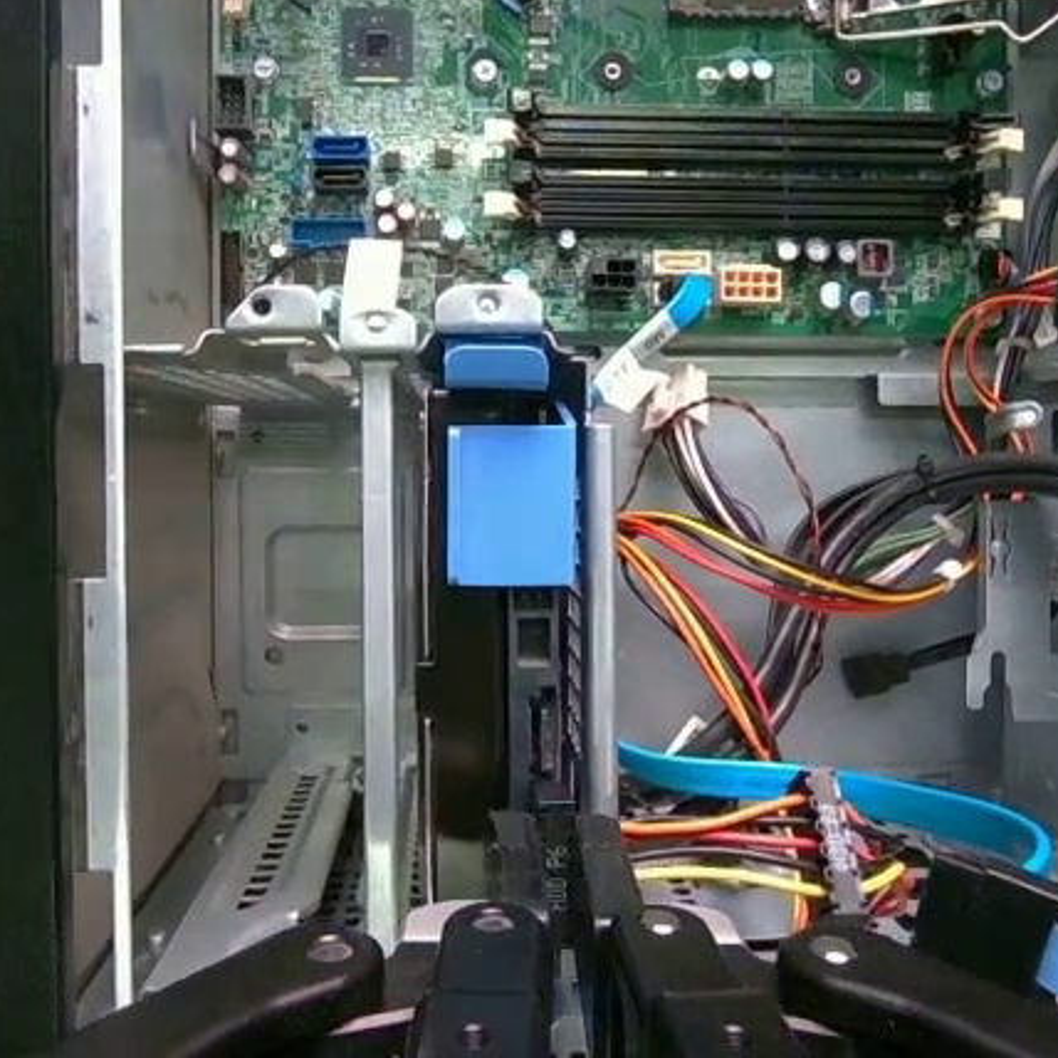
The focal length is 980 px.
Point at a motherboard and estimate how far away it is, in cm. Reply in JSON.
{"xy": [577, 82], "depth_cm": 30.1}
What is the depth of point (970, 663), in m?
0.267
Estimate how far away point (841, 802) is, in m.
0.168
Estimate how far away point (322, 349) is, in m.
0.171
